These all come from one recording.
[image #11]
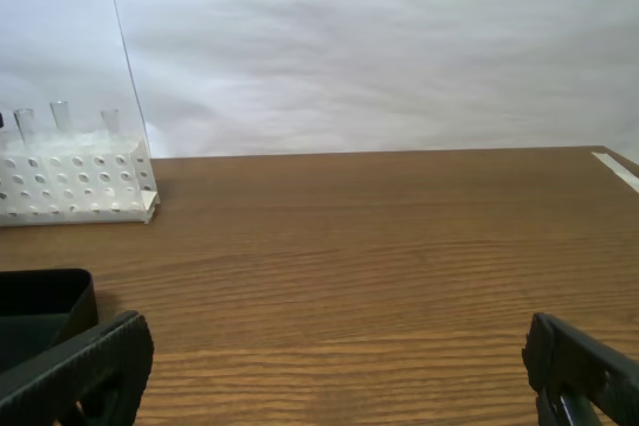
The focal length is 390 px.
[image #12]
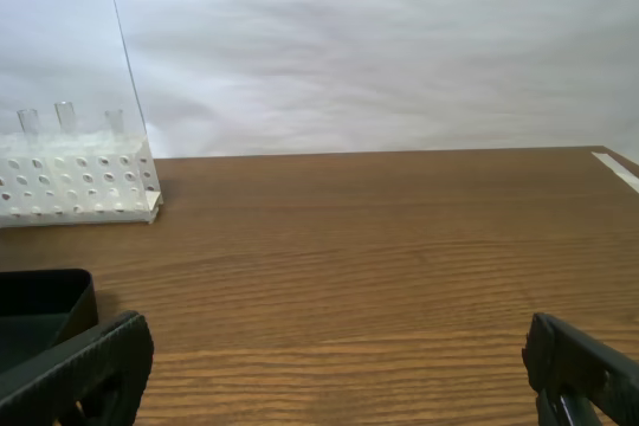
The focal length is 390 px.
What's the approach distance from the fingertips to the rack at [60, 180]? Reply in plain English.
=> The rack at [60, 180]: 27.8 centimetres.
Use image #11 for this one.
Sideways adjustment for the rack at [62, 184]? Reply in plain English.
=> 31.7 centimetres left, roughly.
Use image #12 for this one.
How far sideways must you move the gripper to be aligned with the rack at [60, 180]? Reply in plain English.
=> That's 31.7 centimetres left.
